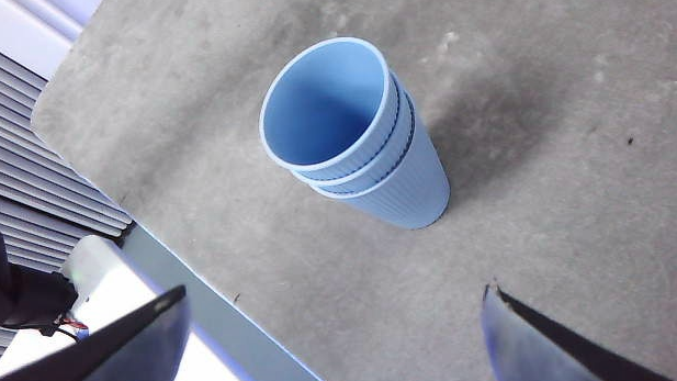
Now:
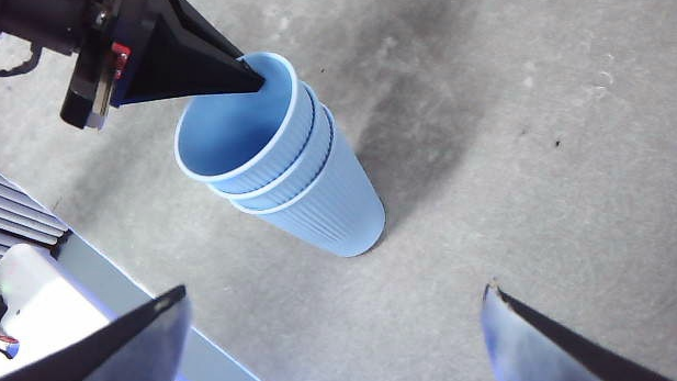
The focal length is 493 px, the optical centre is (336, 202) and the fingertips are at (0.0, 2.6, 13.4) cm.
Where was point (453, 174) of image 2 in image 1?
[516, 172]
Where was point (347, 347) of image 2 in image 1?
[402, 346]
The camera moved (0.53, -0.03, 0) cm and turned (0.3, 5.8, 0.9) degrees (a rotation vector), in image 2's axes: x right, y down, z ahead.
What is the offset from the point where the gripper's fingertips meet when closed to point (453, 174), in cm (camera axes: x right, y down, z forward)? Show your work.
Same point in image 1: (516, 172)
Lens distortion: small
Corrected for the turn = (516, 172) rotated by (-0.3, -5.8, -0.9) degrees = (461, 173)
Parallax in x = 461 - 453 = 8 px, too small to triangulate
Depth by eye ~ 36.7 cm
Right of the camera = (x - centre x) * depth / focal length = (453 - 336) * 36.7 / 493 = 8.7 cm
Down from the camera = (y - centre y) * depth / focal length = (174 - 202) * 36.7 / 493 = -2.1 cm
From the fingertips = (right, down, depth) - fingertips = (8.7, -2.1, 36.7) - (0.0, 2.6, 13.4) = (8.7, -4.7, 23.3) cm
Between the fingers? no
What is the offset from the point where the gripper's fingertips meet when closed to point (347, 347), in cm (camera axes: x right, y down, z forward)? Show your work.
Same point in image 1: (402, 346)
Lens distortion: small
Corrected for the turn = (402, 346) rotated by (-0.3, -5.8, -0.9) degrees = (354, 347)
Parallax in x = 354 - 347 = 7 px, too small to triangulate
Depth by eye ~ 35.6 cm
Right of the camera = (x - centre x) * depth / focal length = (347 - 336) * 35.6 / 493 = 0.8 cm
Down from the camera = (y - centre y) * depth / focal length = (347 - 202) * 35.6 / 493 = 10.5 cm
From the fingertips = (right, down, depth) - fingertips = (0.8, 10.5, 35.6) - (0.0, 2.6, 13.4) = (0.8, 7.9, 22.2) cm
Between the fingers? no
